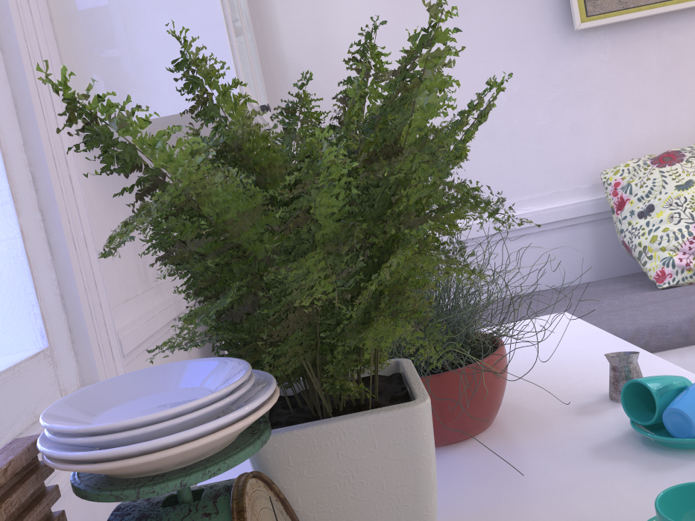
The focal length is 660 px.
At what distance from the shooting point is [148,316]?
67.5 inches

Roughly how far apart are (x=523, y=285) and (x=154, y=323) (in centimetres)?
143

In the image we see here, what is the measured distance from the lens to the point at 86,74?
1514 mm

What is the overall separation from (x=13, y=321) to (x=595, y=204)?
2032 millimetres

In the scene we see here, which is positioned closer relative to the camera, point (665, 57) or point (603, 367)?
point (603, 367)

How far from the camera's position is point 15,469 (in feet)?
1.36

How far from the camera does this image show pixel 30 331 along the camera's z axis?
1.25m

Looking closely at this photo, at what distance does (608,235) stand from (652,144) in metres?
0.38

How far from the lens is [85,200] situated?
144cm

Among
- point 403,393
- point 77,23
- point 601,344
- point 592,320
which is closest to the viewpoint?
point 403,393

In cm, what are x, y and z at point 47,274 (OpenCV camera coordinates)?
(-59, 3, 131)

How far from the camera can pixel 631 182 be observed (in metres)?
2.31

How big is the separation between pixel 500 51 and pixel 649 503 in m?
2.09

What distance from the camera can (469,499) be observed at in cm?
73

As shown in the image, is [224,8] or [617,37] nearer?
[224,8]

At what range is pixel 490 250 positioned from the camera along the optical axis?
2.53m

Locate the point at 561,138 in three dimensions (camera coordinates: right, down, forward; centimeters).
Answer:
(81, -46, 250)

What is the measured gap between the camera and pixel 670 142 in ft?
8.23

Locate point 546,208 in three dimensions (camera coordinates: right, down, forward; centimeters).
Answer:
(75, -20, 250)

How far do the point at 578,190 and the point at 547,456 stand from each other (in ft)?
6.21

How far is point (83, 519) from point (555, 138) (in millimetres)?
2039

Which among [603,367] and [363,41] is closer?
[603,367]

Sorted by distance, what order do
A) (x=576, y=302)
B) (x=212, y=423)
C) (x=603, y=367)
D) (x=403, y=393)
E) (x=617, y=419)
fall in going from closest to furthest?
(x=212, y=423)
(x=403, y=393)
(x=617, y=419)
(x=603, y=367)
(x=576, y=302)
